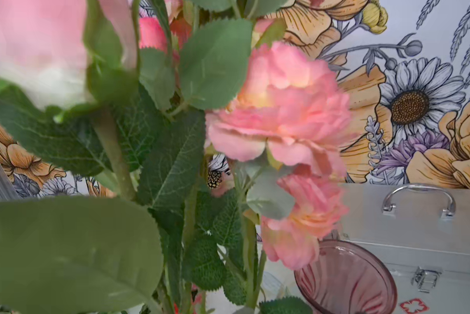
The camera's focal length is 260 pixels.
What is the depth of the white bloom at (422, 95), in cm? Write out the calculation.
True size ≈ 12.0 cm
Edges: (411, 59), (434, 130)
Size in pixels = sqrt((434 - 411)^2 + (130 - 59)^2) = 75 px
Depth = focal length * true size / size in pixels = 260 * 12.0 / 75 = 41.6 cm
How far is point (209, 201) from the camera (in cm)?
16.0
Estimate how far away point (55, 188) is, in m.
0.727
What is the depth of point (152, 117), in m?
0.114
